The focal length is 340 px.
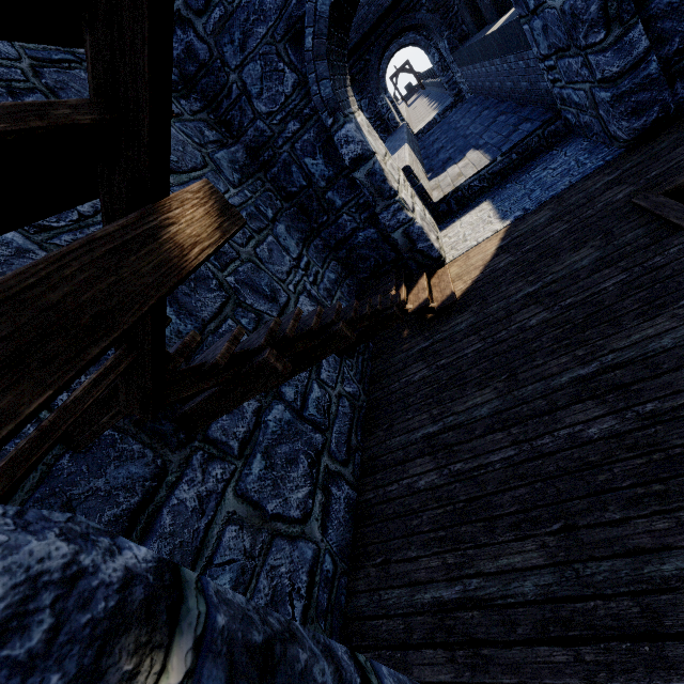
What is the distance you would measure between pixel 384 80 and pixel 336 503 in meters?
24.4

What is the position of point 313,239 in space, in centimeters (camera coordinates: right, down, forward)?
(-50, -178, 598)

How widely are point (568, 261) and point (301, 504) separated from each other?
158 inches

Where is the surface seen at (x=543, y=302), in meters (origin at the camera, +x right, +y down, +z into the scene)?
(2.28, -0.44, 3.86)

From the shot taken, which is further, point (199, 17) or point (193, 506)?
point (199, 17)

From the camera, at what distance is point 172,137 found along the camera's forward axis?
4.25m

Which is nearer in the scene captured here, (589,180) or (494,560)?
(494,560)

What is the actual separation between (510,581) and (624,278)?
2.97 metres

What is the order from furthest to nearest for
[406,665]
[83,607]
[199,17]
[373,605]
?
1. [199,17]
2. [373,605]
3. [406,665]
4. [83,607]

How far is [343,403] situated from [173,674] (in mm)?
3770

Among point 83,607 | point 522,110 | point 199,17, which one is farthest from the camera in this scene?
point 522,110

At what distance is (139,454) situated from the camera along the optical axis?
228 cm

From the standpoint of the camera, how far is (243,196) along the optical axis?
4898 mm

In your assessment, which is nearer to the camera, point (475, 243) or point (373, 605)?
point (373, 605)

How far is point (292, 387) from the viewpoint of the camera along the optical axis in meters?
3.78

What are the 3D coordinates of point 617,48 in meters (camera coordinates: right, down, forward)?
(3.29, -3.51, 4.09)

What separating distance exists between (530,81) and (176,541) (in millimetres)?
9456

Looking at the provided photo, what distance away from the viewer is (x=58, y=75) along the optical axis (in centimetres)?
329

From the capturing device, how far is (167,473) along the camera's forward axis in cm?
236

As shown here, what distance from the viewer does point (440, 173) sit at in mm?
8977

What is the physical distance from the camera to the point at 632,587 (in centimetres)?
190

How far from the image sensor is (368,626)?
2.71 metres

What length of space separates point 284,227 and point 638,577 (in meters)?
5.38
